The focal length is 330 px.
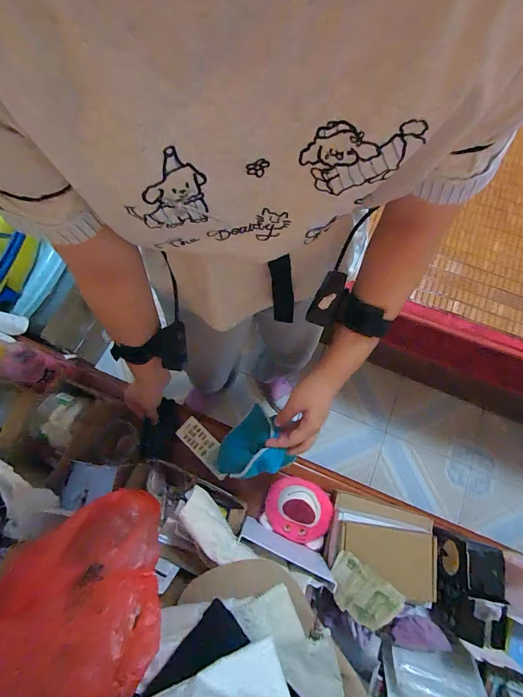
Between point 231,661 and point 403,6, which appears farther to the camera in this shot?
point 231,661

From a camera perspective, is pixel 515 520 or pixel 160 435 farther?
pixel 515 520

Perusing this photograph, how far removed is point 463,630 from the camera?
1.537 ft

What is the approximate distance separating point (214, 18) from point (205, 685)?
443 mm

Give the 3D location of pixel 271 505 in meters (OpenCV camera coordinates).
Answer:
(0.016, 0.270, 0.573)

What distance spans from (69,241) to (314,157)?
211mm

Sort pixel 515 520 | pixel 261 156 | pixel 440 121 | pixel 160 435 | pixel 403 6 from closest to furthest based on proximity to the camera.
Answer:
pixel 403 6
pixel 440 121
pixel 261 156
pixel 160 435
pixel 515 520

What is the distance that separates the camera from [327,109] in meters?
0.204

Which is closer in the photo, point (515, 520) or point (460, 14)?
point (460, 14)

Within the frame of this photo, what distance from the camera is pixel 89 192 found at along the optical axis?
22.9 cm

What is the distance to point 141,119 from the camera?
0.598ft

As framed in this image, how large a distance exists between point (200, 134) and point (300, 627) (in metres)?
0.452

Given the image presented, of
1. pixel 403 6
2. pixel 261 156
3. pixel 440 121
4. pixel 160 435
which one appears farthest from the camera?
pixel 160 435

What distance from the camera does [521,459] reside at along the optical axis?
1173 millimetres

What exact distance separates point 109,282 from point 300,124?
26.7 cm

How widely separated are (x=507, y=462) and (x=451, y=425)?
214 mm

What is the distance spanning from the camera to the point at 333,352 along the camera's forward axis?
41.9cm

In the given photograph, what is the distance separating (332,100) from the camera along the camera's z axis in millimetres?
198

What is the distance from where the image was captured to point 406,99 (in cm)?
18.7

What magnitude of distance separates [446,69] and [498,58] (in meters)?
0.025

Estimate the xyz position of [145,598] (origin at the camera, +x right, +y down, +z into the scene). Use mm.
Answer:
(-112, 241, 322)

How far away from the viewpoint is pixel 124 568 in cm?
33.0

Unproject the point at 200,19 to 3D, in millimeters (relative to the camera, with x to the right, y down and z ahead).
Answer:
(-26, -142, 144)
